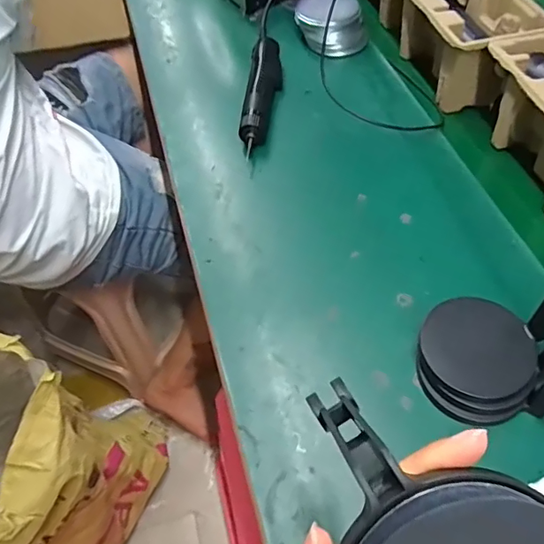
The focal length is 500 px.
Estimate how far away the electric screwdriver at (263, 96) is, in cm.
67.5
